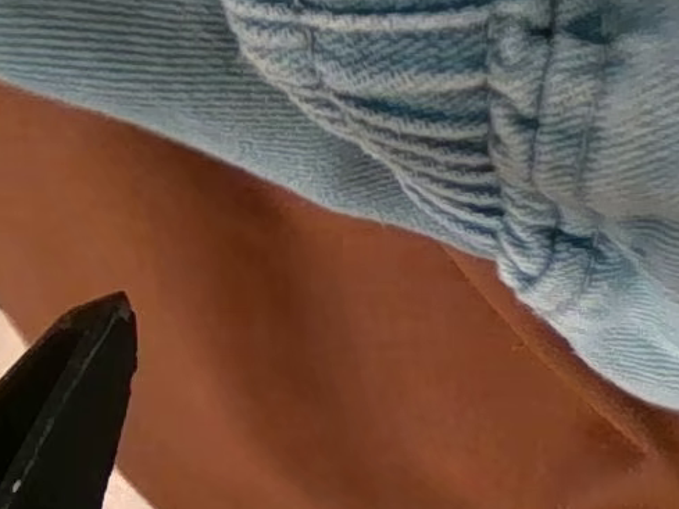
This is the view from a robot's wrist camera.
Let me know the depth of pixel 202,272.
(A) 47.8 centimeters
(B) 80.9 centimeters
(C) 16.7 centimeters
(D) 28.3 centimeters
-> (D)
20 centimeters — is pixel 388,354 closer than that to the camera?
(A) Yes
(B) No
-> (B)
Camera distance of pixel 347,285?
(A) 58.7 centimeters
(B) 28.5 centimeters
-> (B)
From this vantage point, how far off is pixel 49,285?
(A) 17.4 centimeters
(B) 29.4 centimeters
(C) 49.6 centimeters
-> (B)
